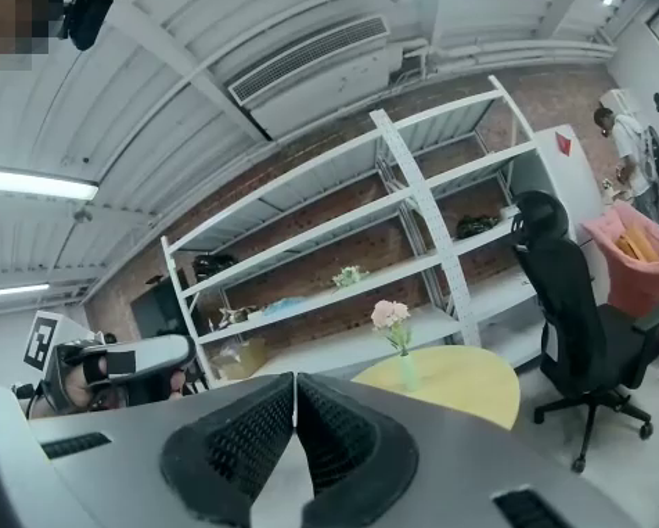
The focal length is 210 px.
The z-distance from the camera to point [134, 305] is 1.84 m.
Between point [152, 298] and the flowers at pixel [391, 316], the one more in the foreground is the flowers at pixel [391, 316].
Point [471, 313] lies at a distance from the flowers at pixel [391, 316] of about 0.86 m.
